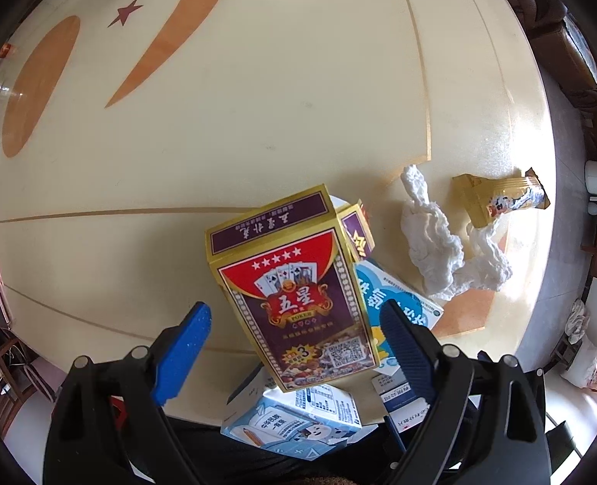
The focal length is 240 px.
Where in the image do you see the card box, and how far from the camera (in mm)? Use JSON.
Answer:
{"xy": [297, 294], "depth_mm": 102}

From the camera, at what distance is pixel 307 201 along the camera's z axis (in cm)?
9.9

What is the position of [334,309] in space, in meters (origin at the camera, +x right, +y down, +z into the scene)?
(0.016, 0.030, 0.104)

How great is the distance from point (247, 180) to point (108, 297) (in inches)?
5.93

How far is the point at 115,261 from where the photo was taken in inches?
5.38

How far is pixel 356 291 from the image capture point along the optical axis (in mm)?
102

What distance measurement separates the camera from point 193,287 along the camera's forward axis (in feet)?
0.471

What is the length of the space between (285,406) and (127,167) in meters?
0.185

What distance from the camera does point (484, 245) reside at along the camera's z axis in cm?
11.0

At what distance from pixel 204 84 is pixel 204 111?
2.0 centimetres

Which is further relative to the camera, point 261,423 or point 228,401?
point 228,401

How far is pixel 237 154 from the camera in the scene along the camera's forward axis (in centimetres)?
12.7

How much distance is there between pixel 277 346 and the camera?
0.110 m

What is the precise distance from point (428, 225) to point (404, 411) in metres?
0.167

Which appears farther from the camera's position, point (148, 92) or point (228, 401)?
point (228, 401)

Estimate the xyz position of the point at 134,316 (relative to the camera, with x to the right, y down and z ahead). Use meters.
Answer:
(-0.130, 0.058, 0.147)

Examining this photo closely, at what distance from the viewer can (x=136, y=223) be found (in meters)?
0.132

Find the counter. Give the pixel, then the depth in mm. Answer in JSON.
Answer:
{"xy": [259, 110], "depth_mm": 122}

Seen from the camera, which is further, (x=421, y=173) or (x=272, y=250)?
(x=421, y=173)
